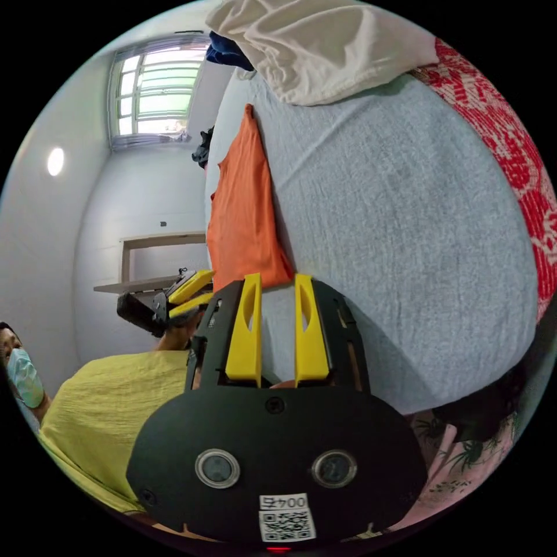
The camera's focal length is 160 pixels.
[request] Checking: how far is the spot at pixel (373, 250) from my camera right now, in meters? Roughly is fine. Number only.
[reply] 0.14
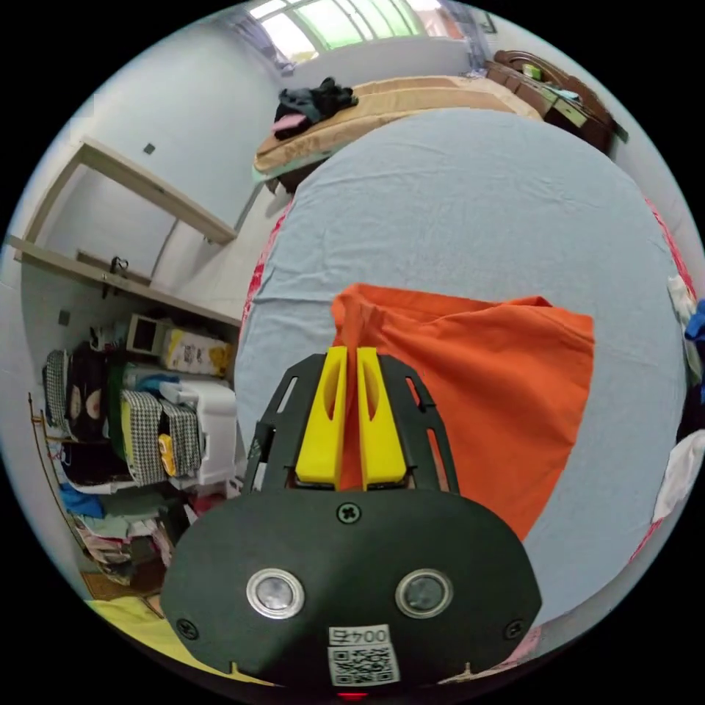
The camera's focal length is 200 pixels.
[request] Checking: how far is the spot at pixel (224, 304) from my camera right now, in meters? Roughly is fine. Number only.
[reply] 2.33
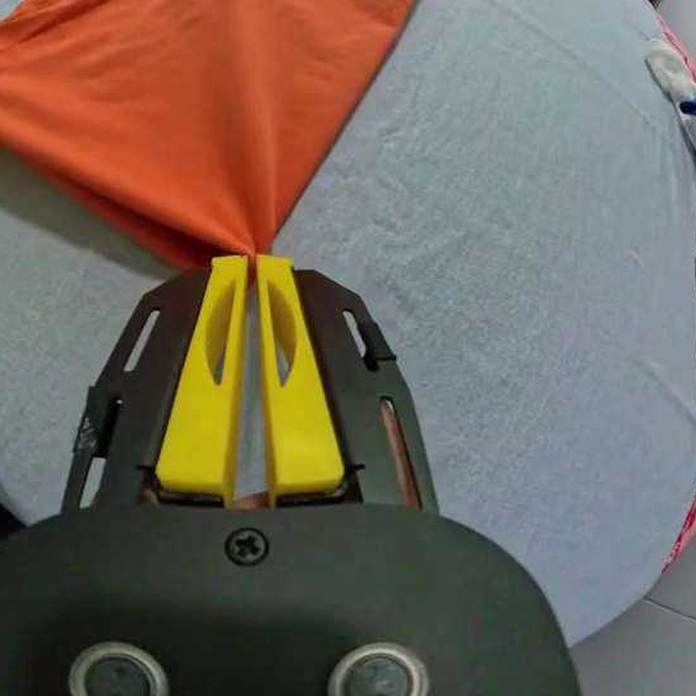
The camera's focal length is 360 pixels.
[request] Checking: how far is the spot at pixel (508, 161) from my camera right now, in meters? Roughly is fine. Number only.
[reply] 0.35
